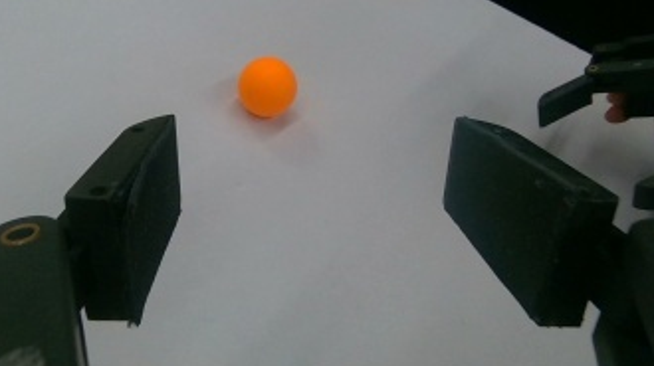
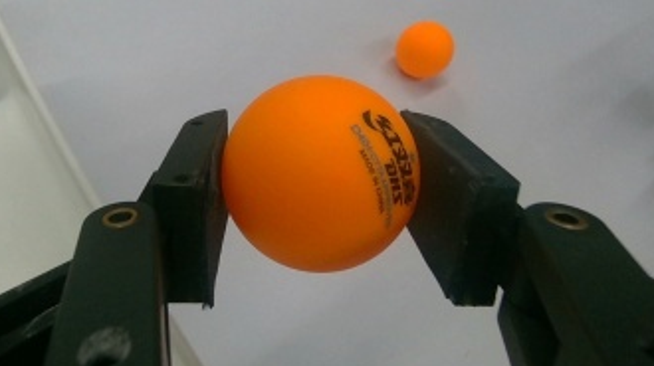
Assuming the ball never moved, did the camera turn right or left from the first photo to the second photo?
left
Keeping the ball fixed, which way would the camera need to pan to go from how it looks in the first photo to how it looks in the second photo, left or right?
left
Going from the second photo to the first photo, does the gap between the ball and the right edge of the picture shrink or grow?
grow
